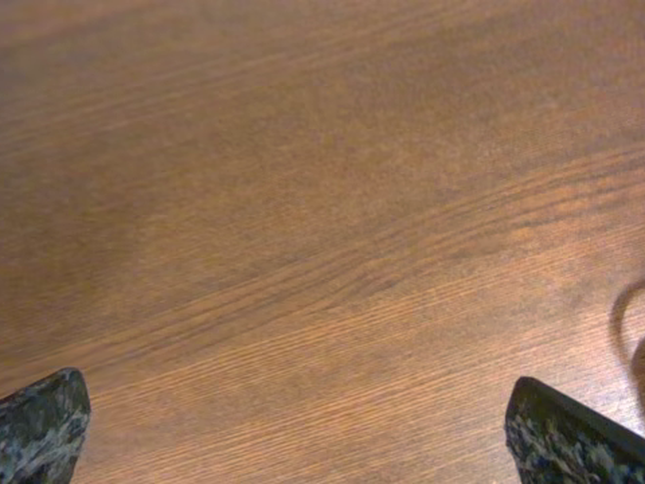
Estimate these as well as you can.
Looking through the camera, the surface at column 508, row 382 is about 0.273 meters away.
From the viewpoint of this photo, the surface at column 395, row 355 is 0.278 meters away.
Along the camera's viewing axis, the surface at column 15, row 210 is 0.305 meters out.
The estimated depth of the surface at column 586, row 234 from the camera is 0.294 meters.
